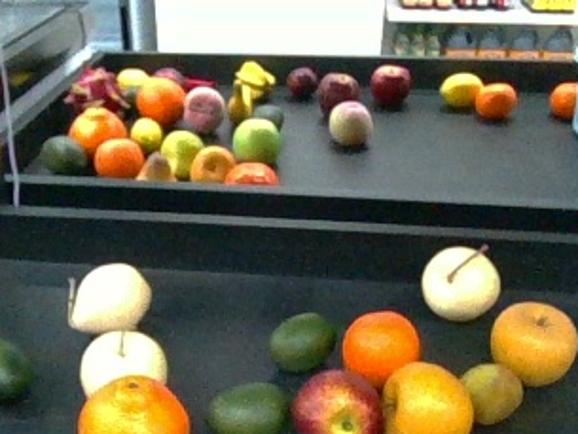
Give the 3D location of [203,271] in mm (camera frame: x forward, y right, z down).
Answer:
(989, -113, 73)

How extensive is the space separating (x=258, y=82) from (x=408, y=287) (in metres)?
0.979

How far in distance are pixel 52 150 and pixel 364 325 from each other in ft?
2.415

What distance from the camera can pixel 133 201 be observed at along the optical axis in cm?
109.7

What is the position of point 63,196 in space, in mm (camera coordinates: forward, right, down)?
(1103, -332, -30)

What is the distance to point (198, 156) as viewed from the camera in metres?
1.255

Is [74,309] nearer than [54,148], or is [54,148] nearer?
[74,309]

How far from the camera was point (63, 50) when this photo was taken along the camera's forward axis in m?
1.784

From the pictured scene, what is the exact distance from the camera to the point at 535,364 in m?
0.768

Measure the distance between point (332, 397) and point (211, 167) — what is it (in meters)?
0.670

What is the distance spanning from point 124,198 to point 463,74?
3.686 ft

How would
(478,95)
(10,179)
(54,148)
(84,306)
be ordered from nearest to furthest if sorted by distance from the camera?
(84,306) → (10,179) → (54,148) → (478,95)

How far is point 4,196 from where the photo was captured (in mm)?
1065

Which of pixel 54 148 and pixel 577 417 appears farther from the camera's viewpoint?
pixel 54 148

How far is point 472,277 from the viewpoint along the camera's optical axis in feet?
2.903

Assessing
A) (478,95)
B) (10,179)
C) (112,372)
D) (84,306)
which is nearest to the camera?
(112,372)

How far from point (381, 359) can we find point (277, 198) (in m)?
0.394

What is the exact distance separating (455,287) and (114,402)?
43.9cm

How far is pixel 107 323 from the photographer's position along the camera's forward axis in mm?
829

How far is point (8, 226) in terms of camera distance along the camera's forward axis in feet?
3.256

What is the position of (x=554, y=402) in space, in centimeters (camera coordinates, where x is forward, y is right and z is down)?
(76.1, 26.8, 18.9)

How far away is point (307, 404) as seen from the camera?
667 mm

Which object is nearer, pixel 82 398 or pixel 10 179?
pixel 82 398
